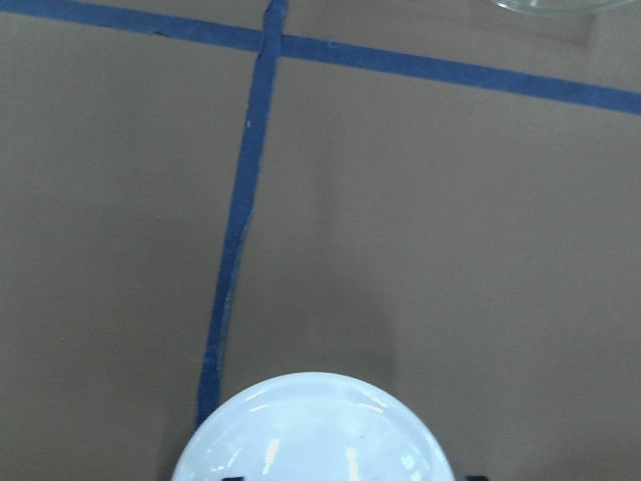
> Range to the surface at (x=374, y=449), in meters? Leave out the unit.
0.181
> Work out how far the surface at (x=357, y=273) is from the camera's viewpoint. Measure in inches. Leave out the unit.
7.5
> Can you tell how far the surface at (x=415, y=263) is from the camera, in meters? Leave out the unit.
0.192
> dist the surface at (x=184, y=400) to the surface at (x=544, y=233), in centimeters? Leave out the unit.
16.2
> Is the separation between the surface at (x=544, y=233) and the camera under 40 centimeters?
Yes
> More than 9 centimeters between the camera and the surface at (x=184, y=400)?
Yes
